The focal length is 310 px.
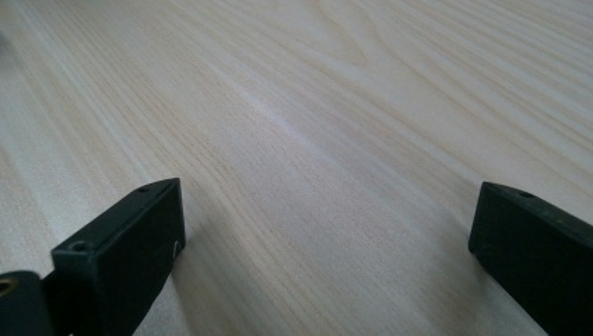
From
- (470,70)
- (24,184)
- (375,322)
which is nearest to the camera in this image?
(375,322)

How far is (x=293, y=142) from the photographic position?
0.116m

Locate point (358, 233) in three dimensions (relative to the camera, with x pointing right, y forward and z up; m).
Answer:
(0.020, 0.099, -0.021)

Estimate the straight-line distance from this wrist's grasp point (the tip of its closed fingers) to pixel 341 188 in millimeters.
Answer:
9

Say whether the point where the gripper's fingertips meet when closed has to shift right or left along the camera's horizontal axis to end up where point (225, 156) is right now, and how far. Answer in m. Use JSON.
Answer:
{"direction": "left", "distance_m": 0.035}

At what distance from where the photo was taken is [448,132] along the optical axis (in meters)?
0.118

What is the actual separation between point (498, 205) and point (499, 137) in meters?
0.055

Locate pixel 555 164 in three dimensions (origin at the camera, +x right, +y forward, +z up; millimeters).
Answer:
(96, 111, 1)

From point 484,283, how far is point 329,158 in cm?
6.3

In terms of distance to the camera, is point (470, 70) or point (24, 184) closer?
point (24, 184)

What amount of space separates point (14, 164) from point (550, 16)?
0.802ft

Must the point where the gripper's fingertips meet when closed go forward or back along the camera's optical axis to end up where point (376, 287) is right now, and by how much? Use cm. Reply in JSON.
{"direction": "back", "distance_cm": 2.1}

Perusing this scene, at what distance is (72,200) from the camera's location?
0.105 m

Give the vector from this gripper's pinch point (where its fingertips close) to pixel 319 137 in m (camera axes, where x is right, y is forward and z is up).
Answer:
(0.000, 0.004, 0.018)

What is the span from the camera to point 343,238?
9.8 cm

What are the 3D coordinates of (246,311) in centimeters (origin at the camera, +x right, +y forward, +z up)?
(-1.4, 8.8, -4.2)

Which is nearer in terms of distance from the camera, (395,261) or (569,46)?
(395,261)

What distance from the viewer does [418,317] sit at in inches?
3.44

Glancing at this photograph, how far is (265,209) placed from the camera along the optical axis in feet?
0.338

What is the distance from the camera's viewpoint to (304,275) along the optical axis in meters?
0.093

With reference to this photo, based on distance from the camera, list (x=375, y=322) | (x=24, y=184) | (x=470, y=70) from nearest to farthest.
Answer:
(x=375, y=322)
(x=24, y=184)
(x=470, y=70)

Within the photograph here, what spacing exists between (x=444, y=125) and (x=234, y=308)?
3.96 inches

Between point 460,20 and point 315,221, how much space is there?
0.414ft

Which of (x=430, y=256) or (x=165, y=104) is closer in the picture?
(x=430, y=256)

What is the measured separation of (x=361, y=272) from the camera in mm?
93

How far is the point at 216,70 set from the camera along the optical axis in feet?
0.435

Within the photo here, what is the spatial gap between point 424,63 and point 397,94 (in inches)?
0.92
